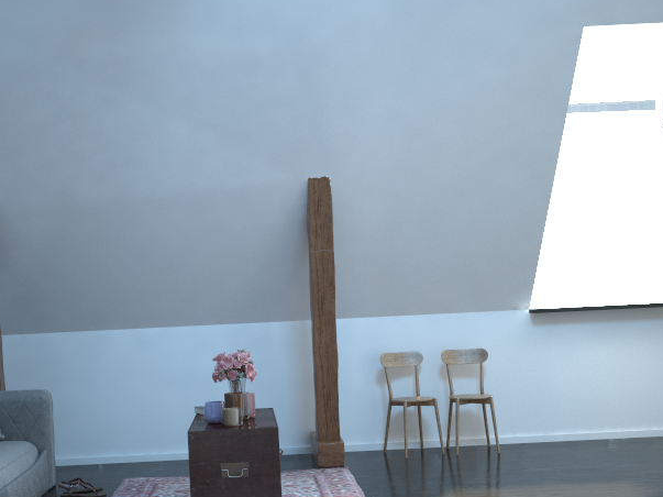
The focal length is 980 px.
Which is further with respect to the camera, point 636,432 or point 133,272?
point 636,432

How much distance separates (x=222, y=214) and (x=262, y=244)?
1.19 feet

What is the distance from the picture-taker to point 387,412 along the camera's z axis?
6834 millimetres

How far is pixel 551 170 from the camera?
6.43 metres

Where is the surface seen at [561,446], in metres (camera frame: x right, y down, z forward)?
(1.57, 1.37, 6.81)

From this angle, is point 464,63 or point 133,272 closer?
point 464,63

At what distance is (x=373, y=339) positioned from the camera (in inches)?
277

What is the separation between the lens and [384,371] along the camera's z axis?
23.0ft

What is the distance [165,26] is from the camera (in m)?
5.55

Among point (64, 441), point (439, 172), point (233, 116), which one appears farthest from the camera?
point (64, 441)

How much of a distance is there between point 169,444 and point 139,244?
149 cm

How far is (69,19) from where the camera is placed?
5454 mm

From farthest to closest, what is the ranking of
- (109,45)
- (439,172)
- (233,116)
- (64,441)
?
(64,441) > (439,172) > (233,116) > (109,45)

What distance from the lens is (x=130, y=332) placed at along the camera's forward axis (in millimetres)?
6876

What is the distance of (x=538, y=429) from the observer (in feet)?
23.2

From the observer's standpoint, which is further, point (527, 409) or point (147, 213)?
point (527, 409)

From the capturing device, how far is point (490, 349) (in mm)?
7096

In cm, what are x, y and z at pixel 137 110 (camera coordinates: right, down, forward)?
(-117, -83, 585)

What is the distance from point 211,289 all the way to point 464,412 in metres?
2.02

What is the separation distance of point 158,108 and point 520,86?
2.18 metres

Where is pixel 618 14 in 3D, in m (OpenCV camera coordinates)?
(1.64, -1.34, 5.82)

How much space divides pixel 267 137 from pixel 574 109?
807cm

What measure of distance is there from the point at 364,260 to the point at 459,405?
1.17 meters
